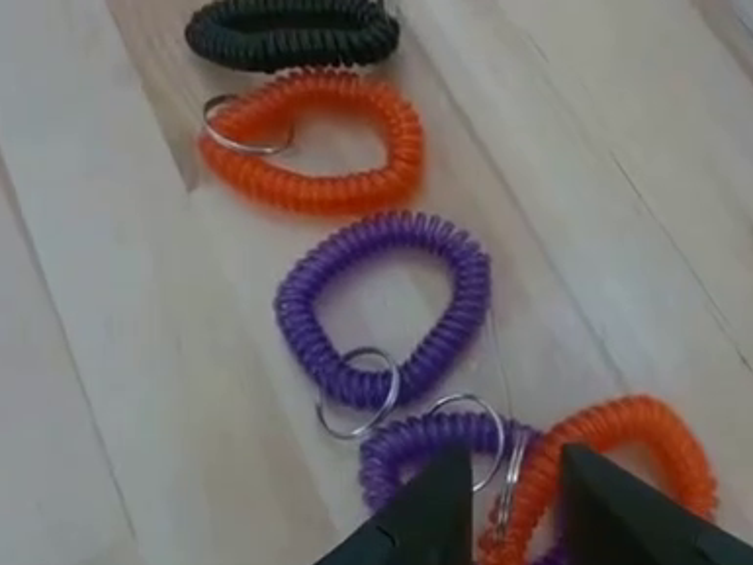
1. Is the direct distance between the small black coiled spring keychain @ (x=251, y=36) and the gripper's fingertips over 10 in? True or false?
False.
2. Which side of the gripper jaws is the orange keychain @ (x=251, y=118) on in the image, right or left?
Left.
